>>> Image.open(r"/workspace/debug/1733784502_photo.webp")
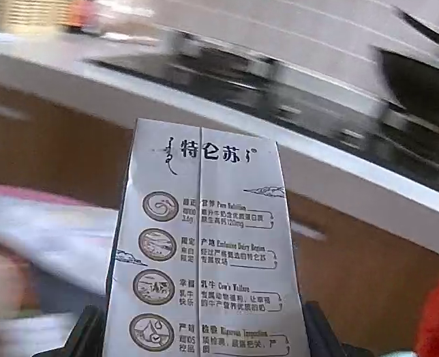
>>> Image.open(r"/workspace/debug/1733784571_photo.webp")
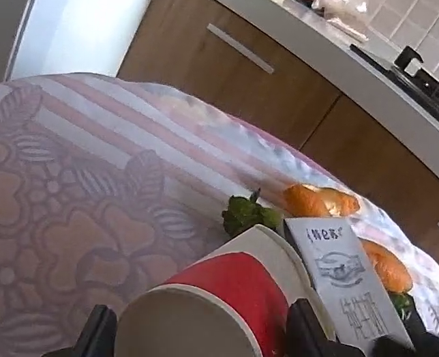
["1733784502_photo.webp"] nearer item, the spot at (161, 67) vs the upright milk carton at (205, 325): upright milk carton at (205, 325)
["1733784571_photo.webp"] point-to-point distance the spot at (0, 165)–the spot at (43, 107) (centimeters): 7.0
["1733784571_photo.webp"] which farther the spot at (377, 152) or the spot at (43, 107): spot at (377, 152)
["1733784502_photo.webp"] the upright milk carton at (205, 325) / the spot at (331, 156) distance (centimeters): 44.6
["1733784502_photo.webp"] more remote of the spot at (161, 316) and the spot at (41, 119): spot at (41, 119)
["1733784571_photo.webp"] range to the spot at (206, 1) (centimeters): 67.4
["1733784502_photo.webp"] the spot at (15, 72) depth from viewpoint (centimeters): 59.4
